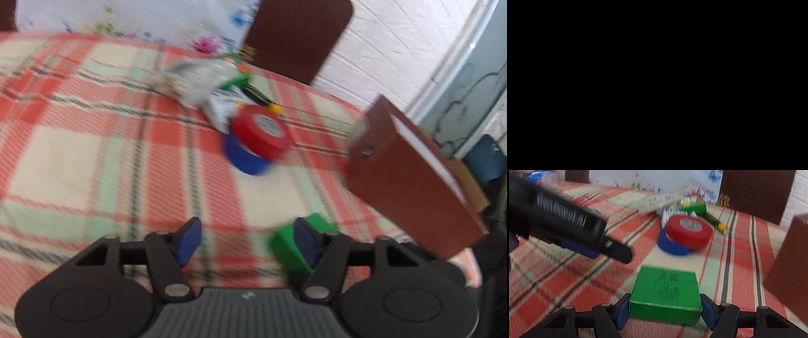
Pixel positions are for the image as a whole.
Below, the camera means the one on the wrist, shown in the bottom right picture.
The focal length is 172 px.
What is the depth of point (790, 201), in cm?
41.3
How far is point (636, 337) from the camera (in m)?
0.132
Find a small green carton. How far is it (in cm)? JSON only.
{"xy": [694, 208], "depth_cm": 36.0}
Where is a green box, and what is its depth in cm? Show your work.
Pixel: (665, 292)
Opposite edges: (632, 291), (700, 300)
Size in pixels = sqrt((700 - 632)**2 + (300 - 291)**2) = 69 px
Real size ~ 5.1 cm
Distance = focal length * real size / size in pixels = 172 * 5.1 / 69 = 12.7 cm
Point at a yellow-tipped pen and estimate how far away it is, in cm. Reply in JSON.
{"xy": [715, 220], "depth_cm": 35.0}
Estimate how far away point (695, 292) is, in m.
0.129
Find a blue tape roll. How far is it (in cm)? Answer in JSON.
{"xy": [672, 247], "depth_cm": 25.1}
